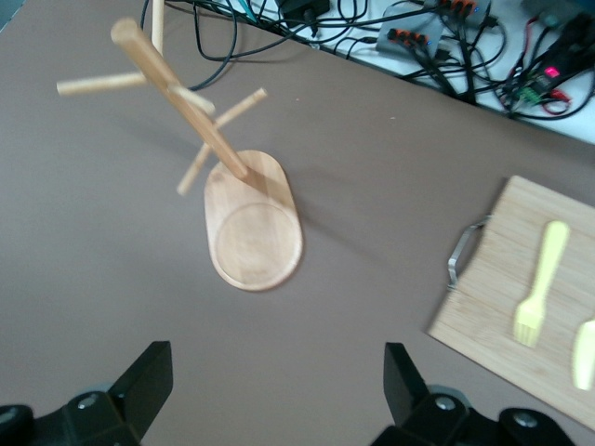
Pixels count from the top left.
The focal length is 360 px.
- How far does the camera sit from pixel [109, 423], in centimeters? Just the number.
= 9.6
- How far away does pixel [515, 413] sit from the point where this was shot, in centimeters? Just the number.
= 9.8
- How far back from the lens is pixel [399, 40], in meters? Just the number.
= 0.543
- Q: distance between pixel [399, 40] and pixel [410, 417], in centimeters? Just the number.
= 56.9
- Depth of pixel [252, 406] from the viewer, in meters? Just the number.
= 0.469
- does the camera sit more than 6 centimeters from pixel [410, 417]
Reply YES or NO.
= YES
